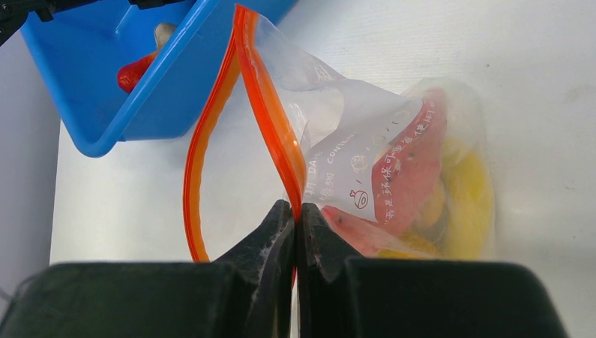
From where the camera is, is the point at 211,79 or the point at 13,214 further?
the point at 13,214

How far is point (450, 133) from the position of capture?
11.93 inches

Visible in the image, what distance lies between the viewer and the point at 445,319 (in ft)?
0.101

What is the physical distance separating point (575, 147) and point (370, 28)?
8.65 inches

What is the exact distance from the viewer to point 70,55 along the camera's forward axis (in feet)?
1.475

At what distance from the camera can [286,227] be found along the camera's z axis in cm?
11.3

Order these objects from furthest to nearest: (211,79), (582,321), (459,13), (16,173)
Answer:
1. (16,173)
2. (211,79)
3. (459,13)
4. (582,321)

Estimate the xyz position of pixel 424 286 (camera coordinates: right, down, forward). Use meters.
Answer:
(0.013, 0.012, 0.033)

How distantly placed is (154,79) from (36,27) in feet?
0.883

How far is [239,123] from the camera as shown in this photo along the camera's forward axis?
0.420 metres

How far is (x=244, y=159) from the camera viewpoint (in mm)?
415

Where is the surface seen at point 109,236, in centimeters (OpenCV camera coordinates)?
(-30.8, 11.1, 52.9)

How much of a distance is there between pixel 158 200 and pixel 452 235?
39.6cm

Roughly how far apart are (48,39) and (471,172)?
55.2cm

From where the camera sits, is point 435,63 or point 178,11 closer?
point 435,63

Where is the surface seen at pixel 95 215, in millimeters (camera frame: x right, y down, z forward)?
(-344, 80, 548)

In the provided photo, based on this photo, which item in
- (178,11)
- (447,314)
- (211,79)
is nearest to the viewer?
(447,314)

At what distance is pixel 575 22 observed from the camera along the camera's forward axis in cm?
26.8

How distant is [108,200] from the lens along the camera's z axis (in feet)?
1.755

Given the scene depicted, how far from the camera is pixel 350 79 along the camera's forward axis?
354mm

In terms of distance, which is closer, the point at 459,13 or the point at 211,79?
the point at 459,13

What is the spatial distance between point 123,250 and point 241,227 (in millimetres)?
234

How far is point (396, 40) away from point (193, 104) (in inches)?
9.99
